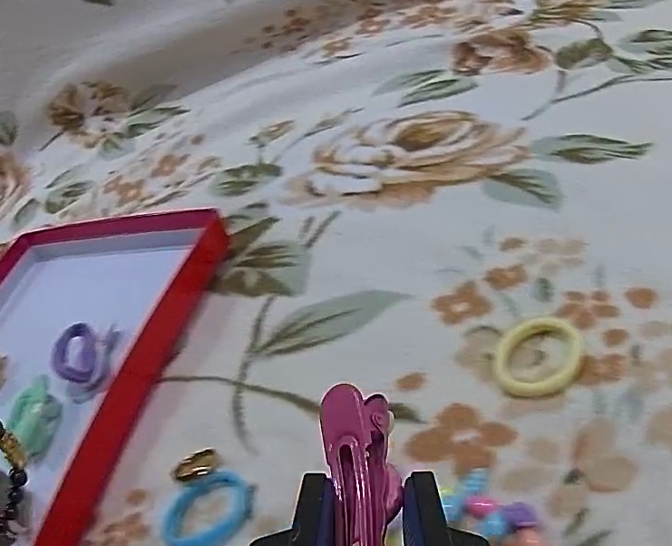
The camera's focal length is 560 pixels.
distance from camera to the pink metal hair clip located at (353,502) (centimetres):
11.8
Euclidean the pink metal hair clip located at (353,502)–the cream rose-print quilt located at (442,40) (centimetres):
44.9
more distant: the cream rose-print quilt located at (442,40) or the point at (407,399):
cream rose-print quilt located at (442,40)
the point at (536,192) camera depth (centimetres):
29.6
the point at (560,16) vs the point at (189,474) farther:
point at (560,16)
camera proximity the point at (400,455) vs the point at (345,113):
point at (400,455)
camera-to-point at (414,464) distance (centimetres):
20.1
